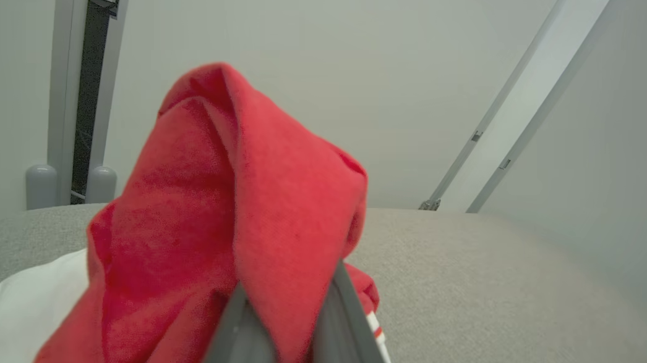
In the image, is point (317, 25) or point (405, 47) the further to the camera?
point (405, 47)

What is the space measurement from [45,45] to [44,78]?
4.3 centimetres

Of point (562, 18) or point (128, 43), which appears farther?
point (562, 18)

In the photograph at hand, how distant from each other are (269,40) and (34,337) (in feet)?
1.668

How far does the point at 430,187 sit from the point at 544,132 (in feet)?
1.331

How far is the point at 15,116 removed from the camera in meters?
0.360

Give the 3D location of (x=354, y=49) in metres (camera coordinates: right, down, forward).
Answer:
(0.061, -0.272, 0.640)

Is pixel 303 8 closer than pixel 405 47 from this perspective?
Yes

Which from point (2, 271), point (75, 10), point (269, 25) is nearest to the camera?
point (2, 271)

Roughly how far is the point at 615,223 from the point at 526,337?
28.88 inches

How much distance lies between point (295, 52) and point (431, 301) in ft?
1.549

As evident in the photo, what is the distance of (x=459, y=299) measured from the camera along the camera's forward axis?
31.7 centimetres

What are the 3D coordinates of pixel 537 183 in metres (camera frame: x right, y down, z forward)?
(0.665, 0.007, 0.991)

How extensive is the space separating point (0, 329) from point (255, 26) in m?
0.495

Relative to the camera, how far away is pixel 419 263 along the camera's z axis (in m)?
0.346

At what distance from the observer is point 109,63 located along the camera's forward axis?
1.311 feet

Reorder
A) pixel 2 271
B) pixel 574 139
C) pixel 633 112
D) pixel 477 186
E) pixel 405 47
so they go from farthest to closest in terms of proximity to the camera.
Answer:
pixel 477 186, pixel 574 139, pixel 633 112, pixel 405 47, pixel 2 271

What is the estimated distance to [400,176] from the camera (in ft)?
3.444

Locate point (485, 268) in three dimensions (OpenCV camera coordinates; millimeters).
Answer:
(214, 116, 415)

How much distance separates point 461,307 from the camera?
0.304 meters

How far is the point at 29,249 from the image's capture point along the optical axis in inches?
7.28

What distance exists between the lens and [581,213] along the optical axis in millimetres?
873

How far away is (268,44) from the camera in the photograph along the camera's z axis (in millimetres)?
525
